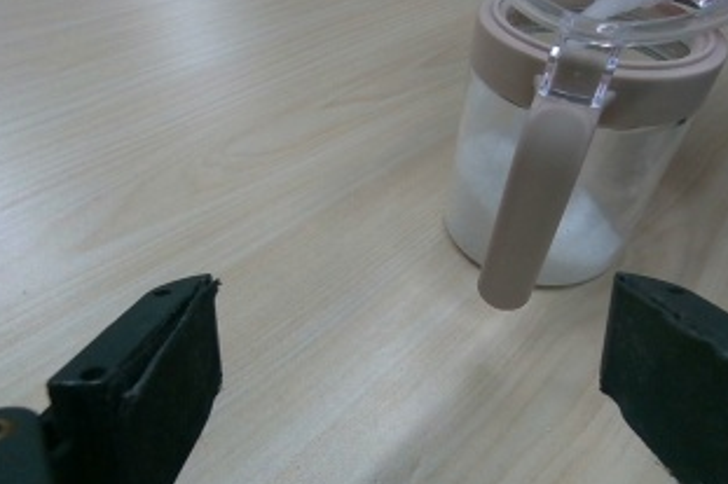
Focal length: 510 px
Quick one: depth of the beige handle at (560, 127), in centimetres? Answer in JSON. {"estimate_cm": 13.2}
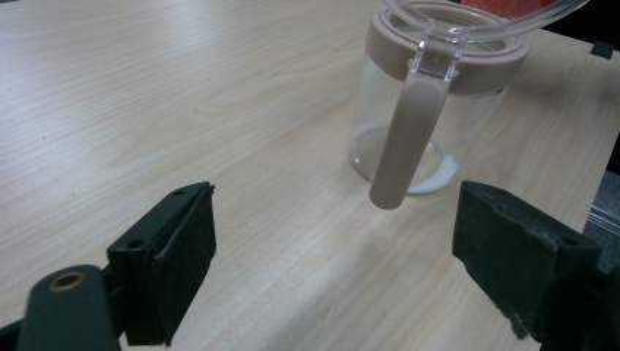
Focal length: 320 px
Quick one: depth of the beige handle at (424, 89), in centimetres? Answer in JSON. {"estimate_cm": 12.7}
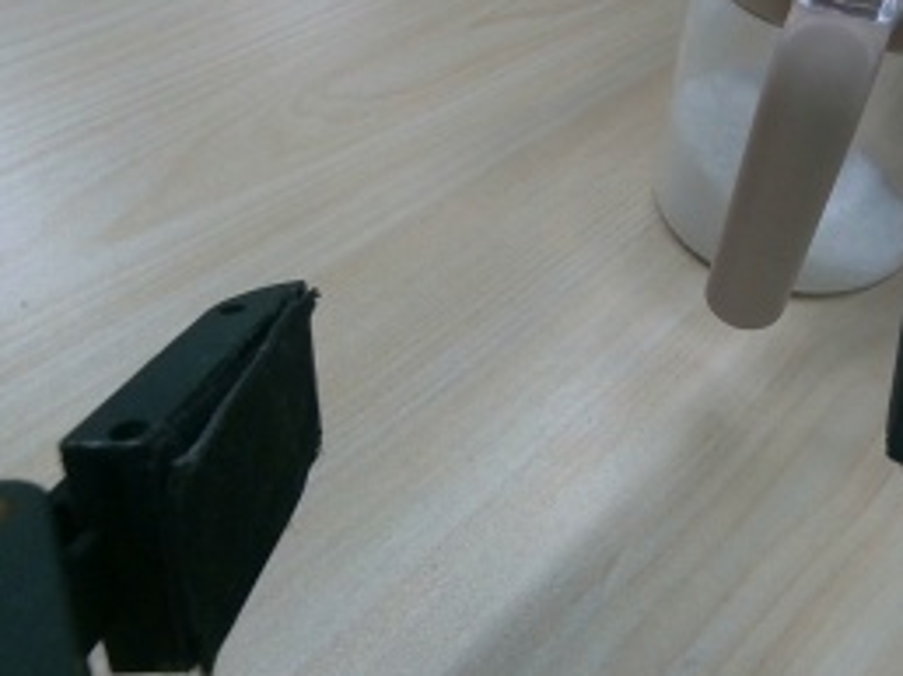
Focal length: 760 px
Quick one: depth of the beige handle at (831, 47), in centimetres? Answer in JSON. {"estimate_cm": 13.0}
